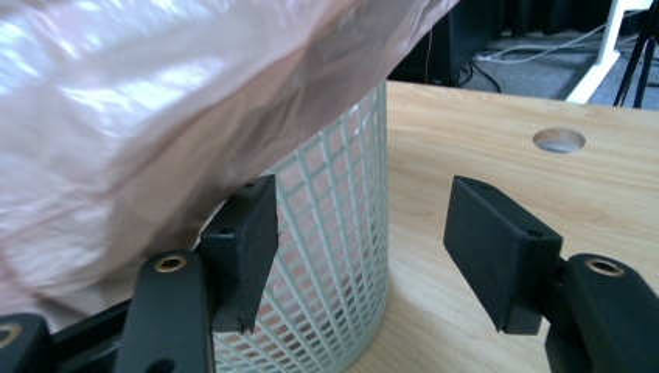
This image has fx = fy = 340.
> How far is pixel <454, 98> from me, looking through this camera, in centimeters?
51.0 cm
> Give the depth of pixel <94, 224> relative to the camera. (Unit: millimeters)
73 mm
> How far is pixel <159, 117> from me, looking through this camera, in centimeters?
8.4 cm
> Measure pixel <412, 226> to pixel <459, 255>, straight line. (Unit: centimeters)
25.1 cm
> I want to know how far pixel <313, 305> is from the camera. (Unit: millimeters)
185 mm
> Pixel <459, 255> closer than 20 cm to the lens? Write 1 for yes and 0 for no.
1
